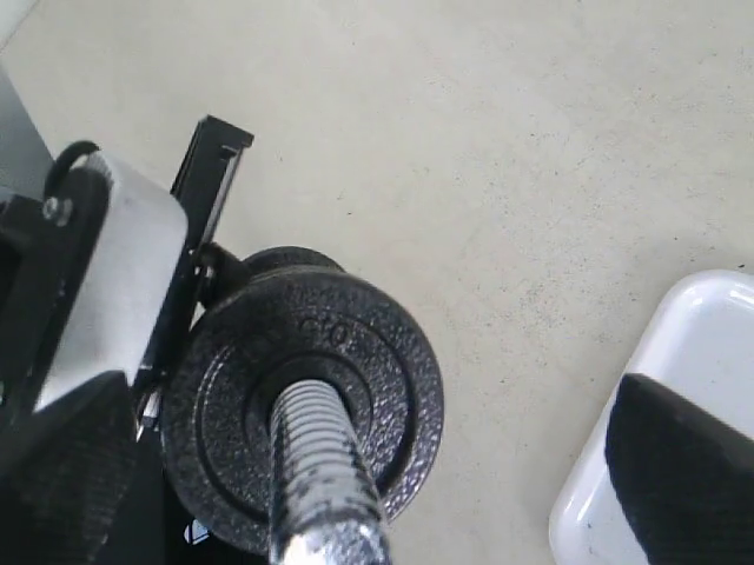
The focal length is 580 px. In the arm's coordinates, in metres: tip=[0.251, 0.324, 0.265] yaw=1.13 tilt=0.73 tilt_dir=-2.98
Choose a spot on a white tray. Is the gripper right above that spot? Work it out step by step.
White tray: pixel (695, 347)
Going straight down, the gripper lands at: (442, 408)
Gap right in the image ~ 0.073 m
Gap up in the image ~ 0.032 m
Image right, in the arm's axes = (cos(yaw), sin(yaw)) = (cos(1.13), sin(1.13)) = (0.427, 0.904)
Image up, in the arm's axes = (-sin(yaw), cos(yaw)) = (-0.904, 0.427)
Move = gap right * image right + gap up * image up = 0.073 * (0.427, 0.904) + 0.032 * (-0.904, 0.427) = (0.002, 0.080) m
New position = tip + move = (0.251, 0.324) + (0.002, 0.080) = (0.253, 0.404) m
Length of the move = sqrt(0.002**2 + 0.080**2) = 0.080 m
Lined up (within 0.02 m)? 0.080 >= 0.02, so no
